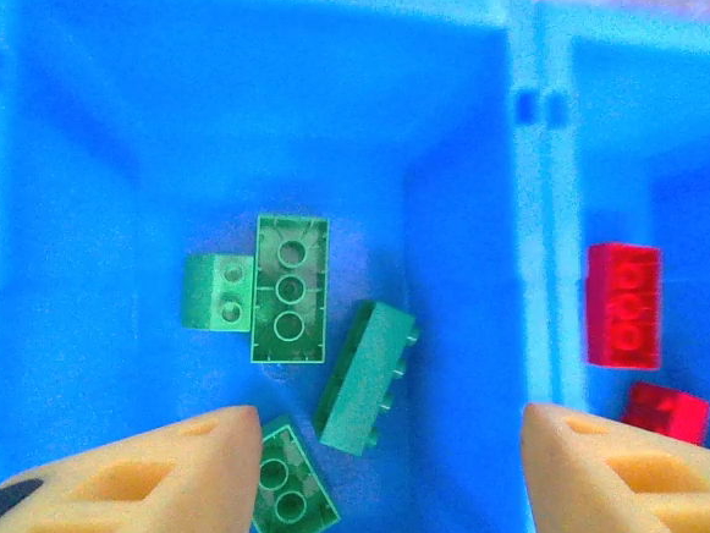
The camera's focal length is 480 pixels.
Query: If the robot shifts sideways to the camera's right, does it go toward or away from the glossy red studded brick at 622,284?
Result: Toward
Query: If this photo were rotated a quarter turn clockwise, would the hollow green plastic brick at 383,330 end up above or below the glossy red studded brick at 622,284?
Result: Above
